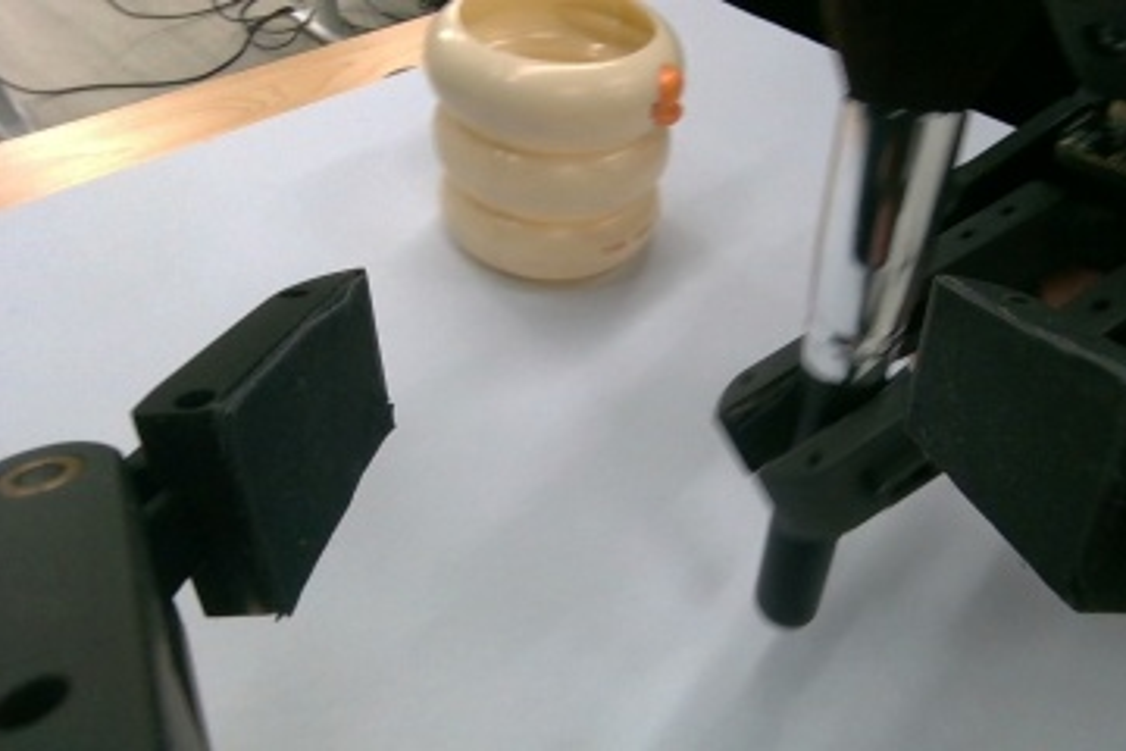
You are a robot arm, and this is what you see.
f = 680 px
Moving straight at a fixed speed, which of the silver ferrule or the cream-coloured ribbed cup would take the camera more seconds to touch? Answer in JSON. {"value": "the cream-coloured ribbed cup"}
Looking from the camera, on which side of the cream-coloured ribbed cup would you fail to find the silver ferrule, right or left? Answer in JSON. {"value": "left"}
On which side should I place a label so it stays clear of the silver ferrule, right or left? Answer in JSON. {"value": "left"}
A robot ignoring depth compares the image sizes of the cream-coloured ribbed cup and the silver ferrule. Would it underestimate or overestimate the true size of the silver ferrule relative to the cream-coloured ribbed cup? Answer in JSON. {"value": "overestimate"}
